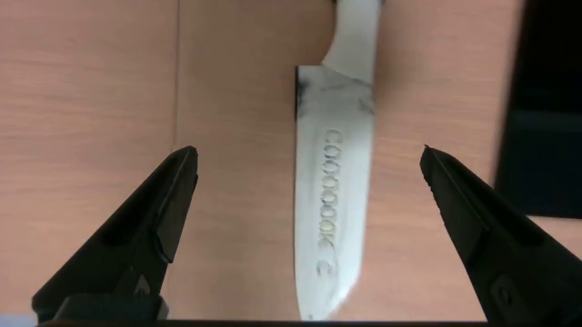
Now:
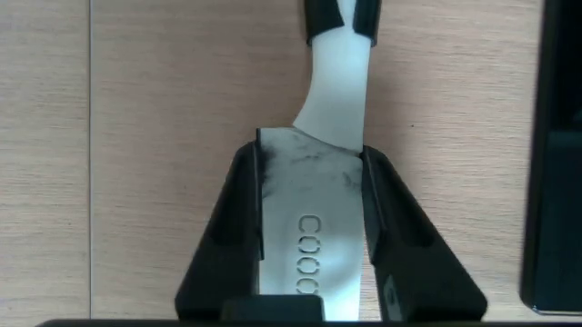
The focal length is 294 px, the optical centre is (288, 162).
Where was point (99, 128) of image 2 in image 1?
[180, 65]
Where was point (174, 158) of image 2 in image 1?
[234, 89]
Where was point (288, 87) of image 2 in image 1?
[321, 39]
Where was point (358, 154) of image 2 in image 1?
[369, 85]
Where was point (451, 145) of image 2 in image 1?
[443, 89]
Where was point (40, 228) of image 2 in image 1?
[136, 137]
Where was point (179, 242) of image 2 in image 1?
[235, 152]
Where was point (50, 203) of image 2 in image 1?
[144, 118]
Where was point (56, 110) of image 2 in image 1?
[150, 50]
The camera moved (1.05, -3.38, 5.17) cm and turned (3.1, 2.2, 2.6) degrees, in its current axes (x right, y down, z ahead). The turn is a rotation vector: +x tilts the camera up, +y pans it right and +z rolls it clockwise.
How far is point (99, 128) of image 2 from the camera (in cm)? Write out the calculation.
Match in image 1: (180, 65)
Lens distortion: small
Without the rotation = (180, 65) rotated by (-3.1, -2.2, -2.6) degrees = (165, 86)
Shift in x = 165 - 99 = 66 px
Pixels from centre = 165 - 288 = -123 px
Depth = (focal length · move right - pixels from centre · move ahead) / shift = (294 · 1.05 - (-123) · 5.17) / 66 = (308.7 - (-635.91)) / 66 = 944.61 / 66 = 14.3 cm
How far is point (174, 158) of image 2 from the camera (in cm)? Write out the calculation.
Match in image 1: (234, 89)
Lens distortion: small
Without the rotation = (234, 89) rotated by (-3.1, -2.2, -2.6) degrees = (220, 108)
Shift in y = 108 - 158 = -50 px
Pixels from centre = 108 - 162 = -54 px
Depth = (focal length · move down - pixels from centre · move ahead) / shift = (294 · (-3.38) - (-54) · 5.17) / (-50) = (-993.72 - (-279.18)) / (-50) = -714.54 / (-50) = 14.3 cm
